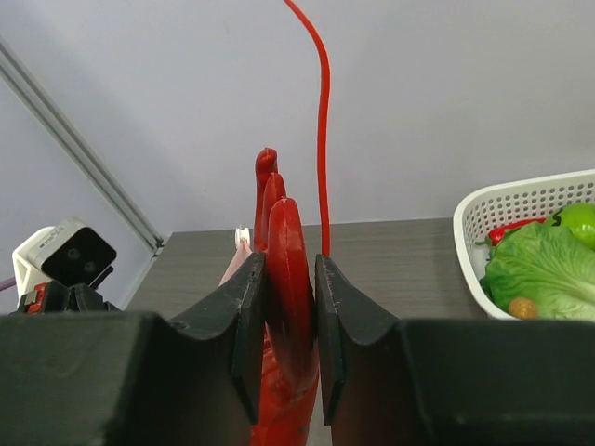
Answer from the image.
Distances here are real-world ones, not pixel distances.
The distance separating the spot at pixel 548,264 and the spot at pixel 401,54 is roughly 30.4 cm.
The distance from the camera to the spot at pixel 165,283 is 72.6 cm.
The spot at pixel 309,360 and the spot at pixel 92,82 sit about 63.6 cm from each other.
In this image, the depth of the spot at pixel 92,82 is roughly 58.9 cm.
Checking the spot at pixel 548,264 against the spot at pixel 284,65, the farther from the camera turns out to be the spot at pixel 284,65.
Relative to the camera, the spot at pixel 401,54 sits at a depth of 45.6 cm.
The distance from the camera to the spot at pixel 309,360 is 13.0 cm.
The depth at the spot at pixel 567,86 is 44.1 cm.
